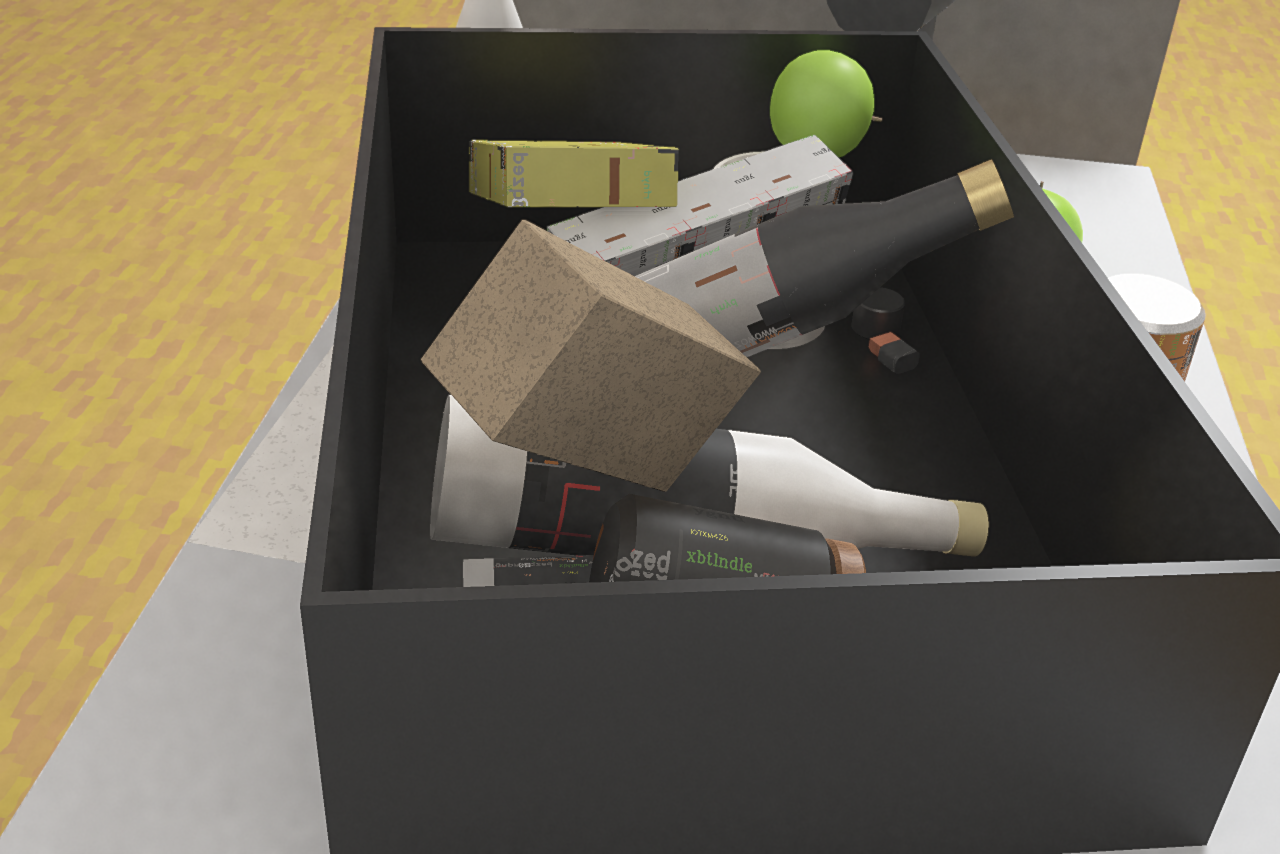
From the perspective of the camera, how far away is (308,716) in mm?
711

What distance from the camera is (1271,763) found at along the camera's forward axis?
715 mm

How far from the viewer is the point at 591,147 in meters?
0.853

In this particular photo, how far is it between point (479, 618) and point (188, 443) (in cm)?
177.7

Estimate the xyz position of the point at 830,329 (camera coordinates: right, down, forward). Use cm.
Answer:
(13.6, -7.0, 103.0)

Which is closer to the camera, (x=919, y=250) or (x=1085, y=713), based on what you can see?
(x=1085, y=713)

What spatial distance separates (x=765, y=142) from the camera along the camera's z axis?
1089mm

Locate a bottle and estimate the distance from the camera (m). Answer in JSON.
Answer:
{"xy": [824, 258], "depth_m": 0.692}

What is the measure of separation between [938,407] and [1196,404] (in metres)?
0.294

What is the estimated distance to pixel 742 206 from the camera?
0.881m

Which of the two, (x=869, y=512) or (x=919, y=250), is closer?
(x=919, y=250)

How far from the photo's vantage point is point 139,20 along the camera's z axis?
364.2cm

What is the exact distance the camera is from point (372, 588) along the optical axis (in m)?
0.785

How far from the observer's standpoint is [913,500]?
0.791 m

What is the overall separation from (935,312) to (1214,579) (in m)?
0.479

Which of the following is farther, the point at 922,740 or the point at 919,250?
the point at 919,250

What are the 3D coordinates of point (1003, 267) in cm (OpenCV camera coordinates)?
(22.6, -9.9, 89.4)

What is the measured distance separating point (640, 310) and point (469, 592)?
0.139m
